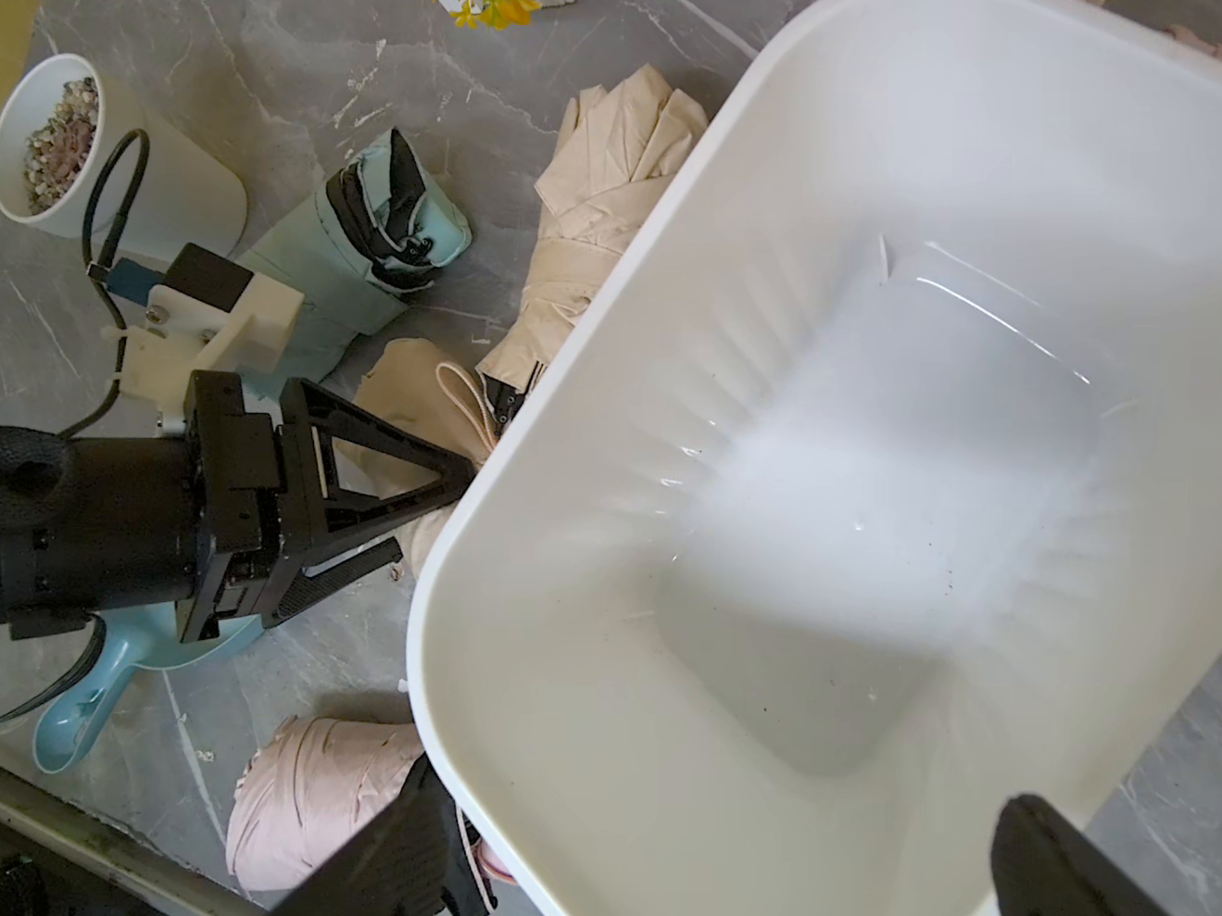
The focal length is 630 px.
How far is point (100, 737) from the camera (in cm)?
40.6
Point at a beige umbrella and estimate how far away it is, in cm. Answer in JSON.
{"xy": [398, 382], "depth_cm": 30.5}
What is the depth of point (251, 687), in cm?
37.5
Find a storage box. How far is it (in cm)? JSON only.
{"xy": [1145, 153], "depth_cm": 16.5}
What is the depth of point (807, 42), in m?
0.17
